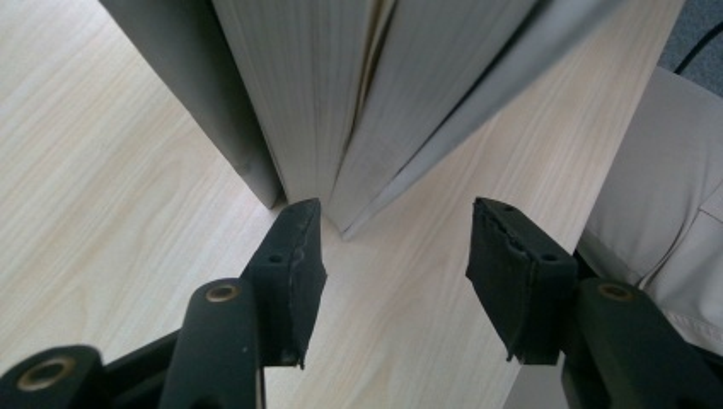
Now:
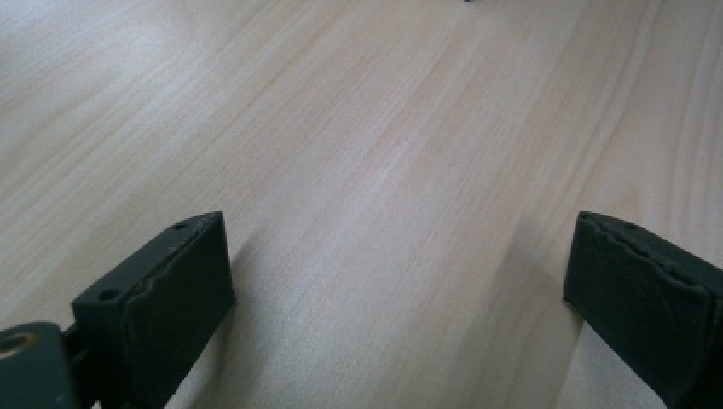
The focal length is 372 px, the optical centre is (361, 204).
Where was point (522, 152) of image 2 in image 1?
[396, 232]
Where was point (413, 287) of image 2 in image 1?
[337, 306]
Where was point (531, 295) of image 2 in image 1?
[389, 308]
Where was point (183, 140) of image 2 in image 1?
[220, 230]
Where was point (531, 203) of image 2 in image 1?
[396, 262]
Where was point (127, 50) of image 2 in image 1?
[175, 166]
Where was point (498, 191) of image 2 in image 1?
[381, 255]
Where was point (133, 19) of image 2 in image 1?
[174, 140]
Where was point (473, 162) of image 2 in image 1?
[370, 239]
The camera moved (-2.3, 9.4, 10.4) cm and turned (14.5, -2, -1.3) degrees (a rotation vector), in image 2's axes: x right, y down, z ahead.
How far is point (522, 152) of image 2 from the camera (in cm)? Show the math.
Match in image 1: (396, 232)
Lens distortion: small
Corrected for the turn = (396, 232) rotated by (-14.5, 2, 1.3) degrees = (410, 332)
Parallax in y = 332 - 152 = 180 px
Pixels from centre = 332 - 204 = 128 px
Depth = (focal length · move down - pixels from centre · move ahead) / parallax = (372 · 9.4 - 128 · 10.4) / 180 = (3496.8 - 1331.2) / 180 = 2165.6 / 180 = 12.0 cm
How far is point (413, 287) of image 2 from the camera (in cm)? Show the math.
Match in image 1: (337, 306)
Lens distortion: small
Corrected for the turn = (337, 306) rotated by (-14.5, 2, 1.3) degrees = (344, 416)
Parallax in y = 416 - 287 = 129 px
Pixels from centre = 416 - 204 = 212 px
Depth = (focal length · move down - pixels from centre · move ahead) / parallax = (372 · 9.4 - 212 · 10.4) / 129 = (3496.8 - 2204.8) / 129 = 1292 / 129 = 10.0 cm
